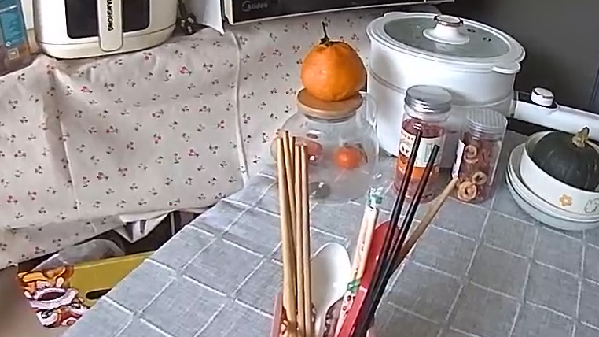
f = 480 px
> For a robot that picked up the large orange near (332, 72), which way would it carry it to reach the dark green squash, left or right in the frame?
right
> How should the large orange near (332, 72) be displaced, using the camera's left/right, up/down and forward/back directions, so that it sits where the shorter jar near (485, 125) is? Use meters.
right 0.193 m, down 0.054 m, forward 0.028 m
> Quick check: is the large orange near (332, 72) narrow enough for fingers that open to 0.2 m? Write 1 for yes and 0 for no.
1
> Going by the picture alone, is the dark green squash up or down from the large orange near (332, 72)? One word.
down
